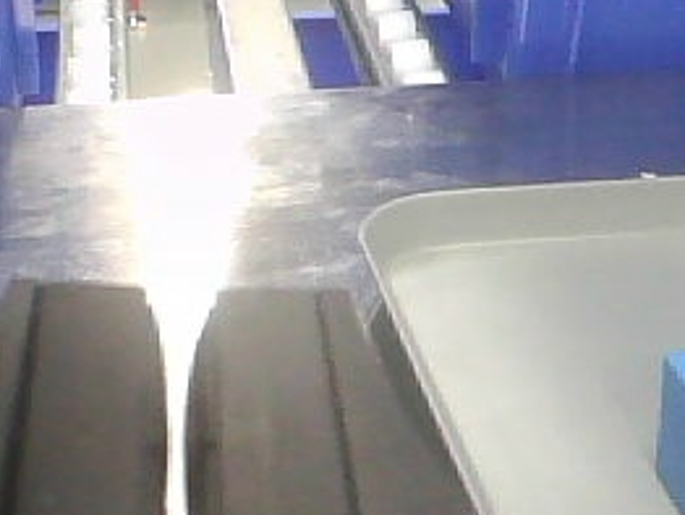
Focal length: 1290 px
Operator: I want to know how far the tray at pixel (511, 294) is from the camera. (Unit: inches)
Robot: approximately 16.9 in
Operator: What depth does the camera see point (613, 471) at? (Unit: inches)
Robot: approximately 14.1 in
Operator: Point (628, 403) — depth? (Unit: inches)
Robot: approximately 15.0 in
Operator: how far away is point (534, 275) from the camera in this shot
(Unit: inches)
Robot: approximately 17.3 in
Operator: Judging from the image, how far is the tray at pixel (511, 294) from point (19, 490)? (Unit: inches)
Robot: approximately 13.7 in
Operator: What's the range from the camera to point (111, 270)? (Unit: inches)
Robot: approximately 17.3 in
Operator: Point (503, 100) is how far from the camera? (Unit: inches)
Robot: approximately 22.6 in
Operator: what is distance of point (474, 231) to the camera
(Unit: inches)
Robot: approximately 17.9 in
